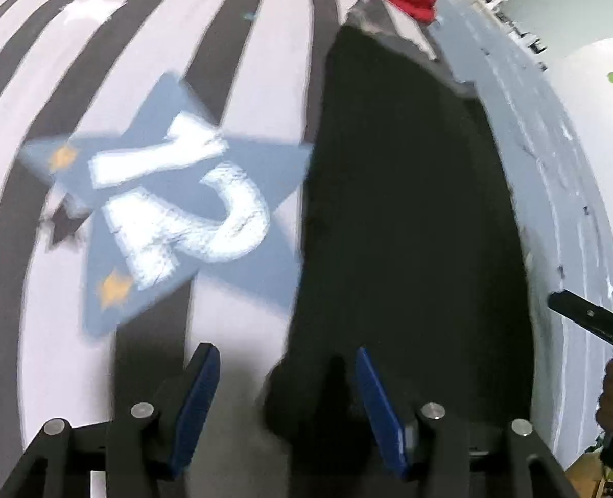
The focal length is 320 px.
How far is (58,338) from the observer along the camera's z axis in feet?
0.37

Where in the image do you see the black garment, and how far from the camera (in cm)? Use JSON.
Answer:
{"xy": [404, 217], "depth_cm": 21.9}

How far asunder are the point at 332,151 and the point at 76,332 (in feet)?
0.64

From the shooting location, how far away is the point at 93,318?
0.13m

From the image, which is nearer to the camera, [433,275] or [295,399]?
[295,399]

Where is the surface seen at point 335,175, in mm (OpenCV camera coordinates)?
(20, -50, 209)

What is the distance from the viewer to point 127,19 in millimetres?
184

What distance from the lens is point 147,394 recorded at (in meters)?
0.13

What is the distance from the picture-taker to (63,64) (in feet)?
0.49

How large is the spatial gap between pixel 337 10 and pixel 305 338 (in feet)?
1.23

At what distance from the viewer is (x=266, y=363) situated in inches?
6.25

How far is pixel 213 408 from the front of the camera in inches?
5.48

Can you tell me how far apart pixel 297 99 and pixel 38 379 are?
9.87 inches

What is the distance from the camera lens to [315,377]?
6.45 inches

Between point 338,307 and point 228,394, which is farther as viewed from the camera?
point 338,307

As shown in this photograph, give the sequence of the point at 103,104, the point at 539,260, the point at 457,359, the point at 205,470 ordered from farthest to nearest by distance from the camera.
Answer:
the point at 539,260, the point at 457,359, the point at 103,104, the point at 205,470

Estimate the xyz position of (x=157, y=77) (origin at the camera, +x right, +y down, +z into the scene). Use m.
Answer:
(-0.103, -0.124, 0.181)

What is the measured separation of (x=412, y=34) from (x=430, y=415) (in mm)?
495
